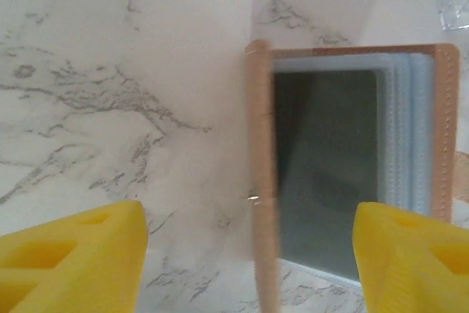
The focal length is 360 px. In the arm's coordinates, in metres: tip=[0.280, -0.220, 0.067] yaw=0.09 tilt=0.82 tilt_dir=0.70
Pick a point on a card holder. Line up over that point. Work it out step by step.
Card holder: at (447, 128)
Spot straight below the gripper: (151, 174)
Offset right in the picture: about 0.080 m
Offset up in the picture: about 0.019 m
Picture right, in the arm's axes = (cos(yaw), sin(yaw)) = (cos(0.09), sin(0.09)) = (0.996, 0.090)
Picture up, in the arm's axes = (-sin(yaw), cos(yaw)) = (-0.090, 0.996)
Move = offset right * picture right + offset up * picture up = 0.080 * (0.996, 0.090) + 0.019 * (-0.090, 0.996) = (0.078, 0.026) m
Goal = tip + move = (0.280, -0.220) + (0.078, 0.026) = (0.358, -0.194) m
Distance to move = sqrt(0.078^2 + 0.026^2) = 0.082 m
Already lined up (within 0.02 m)? 0.082 >= 0.02, so no
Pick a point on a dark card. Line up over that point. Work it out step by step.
Dark card: at (327, 156)
Spot straight below the gripper: (151, 174)
Offset right in the picture: about 0.064 m
Offset up in the picture: about 0.004 m
Picture right, in the arm's axes = (cos(yaw), sin(yaw)) = (cos(0.09), sin(0.09)) = (0.996, 0.090)
Picture up, in the arm's axes = (-sin(yaw), cos(yaw)) = (-0.090, 0.996)
Move = offset right * picture right + offset up * picture up = 0.064 * (0.996, 0.090) + 0.004 * (-0.090, 0.996) = (0.063, 0.010) m
Goal = tip + move = (0.280, -0.220) + (0.063, 0.010) = (0.343, -0.210) m
Distance to move = sqrt(0.063^2 + 0.010^2) = 0.064 m
Already lined up (within 0.02 m)? 0.064 >= 0.02, so no
